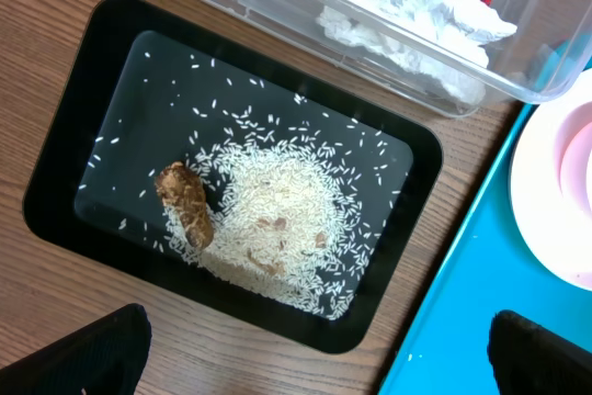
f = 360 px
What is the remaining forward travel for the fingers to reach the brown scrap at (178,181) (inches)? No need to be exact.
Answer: Something like 7 inches.
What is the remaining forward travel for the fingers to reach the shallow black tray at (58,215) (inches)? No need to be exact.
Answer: Something like 7 inches.
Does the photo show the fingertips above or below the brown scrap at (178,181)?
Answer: The fingertips appear below the brown scrap at (178,181) in the photo.
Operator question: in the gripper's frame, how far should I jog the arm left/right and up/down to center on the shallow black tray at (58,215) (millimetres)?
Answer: Go 207 millimetres to the left and 63 millimetres down.
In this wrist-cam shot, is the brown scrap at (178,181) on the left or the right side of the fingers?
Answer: Left, no doubt.
